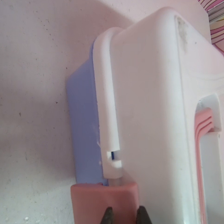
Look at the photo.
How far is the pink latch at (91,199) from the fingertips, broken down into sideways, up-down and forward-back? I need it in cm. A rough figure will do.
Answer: Left by 2 cm, up by 0 cm, forward by 1 cm
